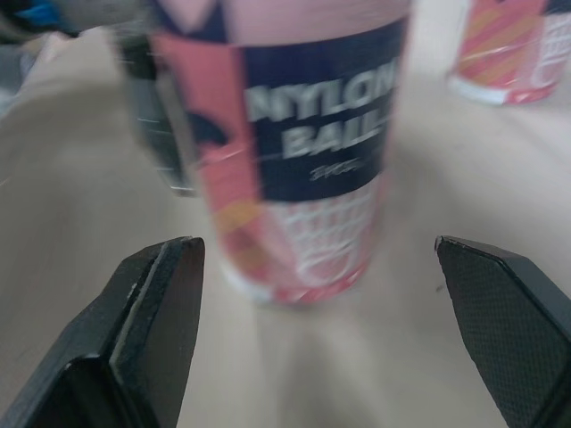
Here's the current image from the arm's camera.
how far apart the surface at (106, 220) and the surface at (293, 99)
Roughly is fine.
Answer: approx. 121 mm
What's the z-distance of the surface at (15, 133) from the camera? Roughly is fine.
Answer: approx. 226 mm
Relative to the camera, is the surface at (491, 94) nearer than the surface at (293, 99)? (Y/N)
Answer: N
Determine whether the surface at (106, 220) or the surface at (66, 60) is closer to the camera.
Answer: the surface at (106, 220)
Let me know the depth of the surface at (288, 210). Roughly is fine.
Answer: approx. 94 mm
